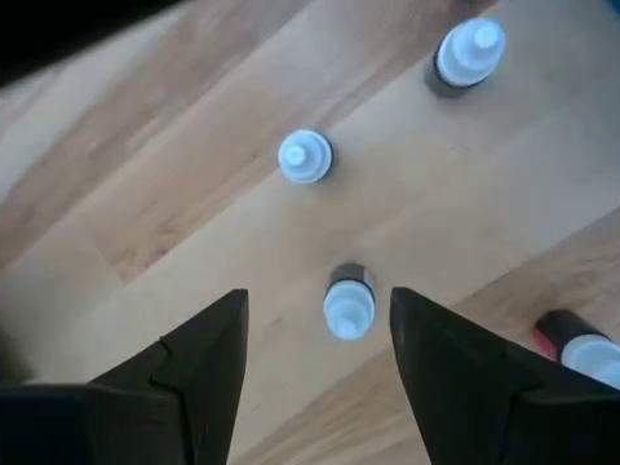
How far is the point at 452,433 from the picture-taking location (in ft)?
0.247

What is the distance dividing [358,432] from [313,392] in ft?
0.091

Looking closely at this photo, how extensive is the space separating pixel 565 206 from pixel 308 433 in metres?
0.148

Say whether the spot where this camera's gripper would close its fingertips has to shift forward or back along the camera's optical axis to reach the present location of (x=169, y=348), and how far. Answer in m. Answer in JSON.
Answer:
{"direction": "back", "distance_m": 0.039}

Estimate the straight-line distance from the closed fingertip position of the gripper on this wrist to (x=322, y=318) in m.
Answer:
0.080

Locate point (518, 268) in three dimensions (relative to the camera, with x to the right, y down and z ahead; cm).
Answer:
(8.2, 1.4, 16.9)

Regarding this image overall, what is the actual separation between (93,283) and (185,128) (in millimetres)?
93

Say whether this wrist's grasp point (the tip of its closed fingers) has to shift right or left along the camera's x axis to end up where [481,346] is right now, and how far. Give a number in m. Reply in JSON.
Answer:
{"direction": "right", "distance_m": 0.026}

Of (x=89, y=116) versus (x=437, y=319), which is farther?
(x=89, y=116)

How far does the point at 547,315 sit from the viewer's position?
0.171 m

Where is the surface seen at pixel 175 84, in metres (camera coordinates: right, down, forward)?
(-0.059, -0.065, 0.180)

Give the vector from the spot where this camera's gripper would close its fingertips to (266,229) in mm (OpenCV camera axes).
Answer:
(-23, -21, 75)

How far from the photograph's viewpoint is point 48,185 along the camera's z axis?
200 millimetres

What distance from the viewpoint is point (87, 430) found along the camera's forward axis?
35 mm

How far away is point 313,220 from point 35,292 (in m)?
0.156

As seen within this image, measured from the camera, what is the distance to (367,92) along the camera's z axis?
0.550 ft

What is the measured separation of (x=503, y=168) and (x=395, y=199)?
4.1 centimetres

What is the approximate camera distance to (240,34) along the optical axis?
17.2 cm

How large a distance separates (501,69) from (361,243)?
0.084 meters

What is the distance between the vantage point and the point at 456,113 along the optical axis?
0.536 feet

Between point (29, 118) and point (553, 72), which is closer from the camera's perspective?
point (553, 72)

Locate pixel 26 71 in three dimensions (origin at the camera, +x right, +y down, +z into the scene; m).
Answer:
(-0.136, -0.077, 0.192)

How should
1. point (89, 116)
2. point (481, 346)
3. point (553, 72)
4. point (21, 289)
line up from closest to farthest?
point (481, 346)
point (553, 72)
point (89, 116)
point (21, 289)

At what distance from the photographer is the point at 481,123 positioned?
0.534 ft

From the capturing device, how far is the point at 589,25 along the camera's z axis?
151 millimetres

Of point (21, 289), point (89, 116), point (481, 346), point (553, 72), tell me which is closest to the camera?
point (481, 346)
